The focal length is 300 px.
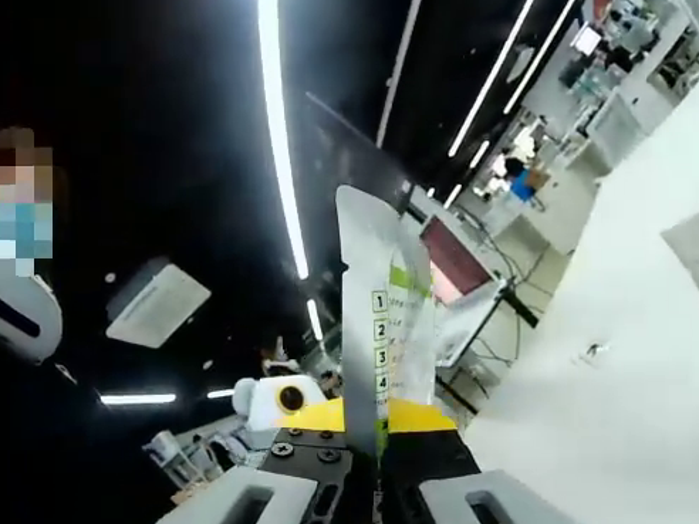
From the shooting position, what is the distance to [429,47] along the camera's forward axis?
2780mm

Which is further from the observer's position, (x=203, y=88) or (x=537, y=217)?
(x=537, y=217)

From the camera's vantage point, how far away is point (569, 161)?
1962mm

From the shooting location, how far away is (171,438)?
134.68 inches

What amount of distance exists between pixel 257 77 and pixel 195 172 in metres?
0.933

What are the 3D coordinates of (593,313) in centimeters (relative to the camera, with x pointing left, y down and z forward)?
(-44.4, 9.7, 41.1)

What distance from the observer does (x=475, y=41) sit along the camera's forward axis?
3057 millimetres

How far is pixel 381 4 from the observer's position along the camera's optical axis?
1995 millimetres

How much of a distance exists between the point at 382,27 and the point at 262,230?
2.583 meters

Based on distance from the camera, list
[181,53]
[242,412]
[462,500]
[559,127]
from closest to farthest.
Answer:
[462,500]
[242,412]
[181,53]
[559,127]

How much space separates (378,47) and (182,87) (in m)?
1.936

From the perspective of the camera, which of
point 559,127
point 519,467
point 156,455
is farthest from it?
point 559,127

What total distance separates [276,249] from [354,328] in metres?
3.866

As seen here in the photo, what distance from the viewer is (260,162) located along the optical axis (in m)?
2.657

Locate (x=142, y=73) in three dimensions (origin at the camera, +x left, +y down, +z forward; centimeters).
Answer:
(135.9, -119.8, 129.7)

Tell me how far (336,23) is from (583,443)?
2.875m

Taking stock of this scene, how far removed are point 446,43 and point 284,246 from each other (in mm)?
3389

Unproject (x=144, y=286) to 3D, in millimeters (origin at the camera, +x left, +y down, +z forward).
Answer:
(1795, 213, 2169)

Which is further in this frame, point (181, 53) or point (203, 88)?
point (203, 88)

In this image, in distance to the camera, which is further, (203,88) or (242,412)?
(203,88)

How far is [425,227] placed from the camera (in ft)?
2.561

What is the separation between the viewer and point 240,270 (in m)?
3.604

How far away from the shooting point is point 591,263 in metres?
0.543
